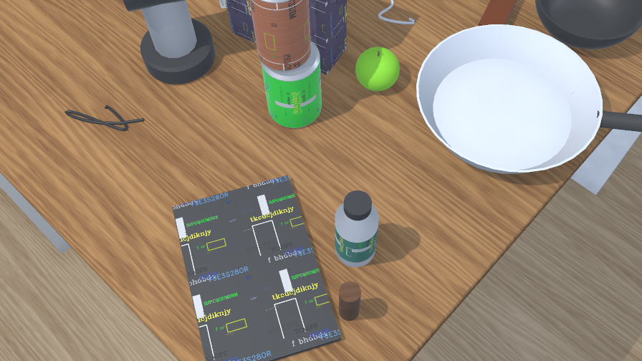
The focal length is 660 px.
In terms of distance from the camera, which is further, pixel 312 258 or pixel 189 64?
pixel 189 64

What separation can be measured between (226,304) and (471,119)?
406 mm

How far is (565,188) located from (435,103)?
0.920 metres

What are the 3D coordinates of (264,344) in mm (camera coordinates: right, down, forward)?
(-63, 183, 735)

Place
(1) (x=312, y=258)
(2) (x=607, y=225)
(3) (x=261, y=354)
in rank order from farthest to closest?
(2) (x=607, y=225)
(1) (x=312, y=258)
(3) (x=261, y=354)

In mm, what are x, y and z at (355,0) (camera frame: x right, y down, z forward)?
(52, -276, 1007)

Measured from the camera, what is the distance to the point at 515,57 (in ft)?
3.063

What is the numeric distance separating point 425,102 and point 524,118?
13.9 centimetres

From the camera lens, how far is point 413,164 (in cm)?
86.0

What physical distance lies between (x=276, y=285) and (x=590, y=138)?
43.0cm

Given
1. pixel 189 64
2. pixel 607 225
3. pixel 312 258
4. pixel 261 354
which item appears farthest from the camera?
pixel 607 225

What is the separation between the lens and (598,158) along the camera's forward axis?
157.4 centimetres

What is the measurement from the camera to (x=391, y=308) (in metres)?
0.764

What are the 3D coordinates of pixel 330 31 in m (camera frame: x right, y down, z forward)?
(0.013, -0.198, 0.873)

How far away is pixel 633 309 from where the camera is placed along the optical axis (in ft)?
4.994

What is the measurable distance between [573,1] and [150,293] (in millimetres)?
738

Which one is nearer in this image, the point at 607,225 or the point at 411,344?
the point at 411,344

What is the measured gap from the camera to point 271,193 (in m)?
0.831

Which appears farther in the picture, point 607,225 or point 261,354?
point 607,225

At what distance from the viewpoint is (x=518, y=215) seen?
0.820 meters

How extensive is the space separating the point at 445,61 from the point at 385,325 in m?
0.383

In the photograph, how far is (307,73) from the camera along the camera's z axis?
2.629 ft

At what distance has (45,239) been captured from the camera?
5.392 ft
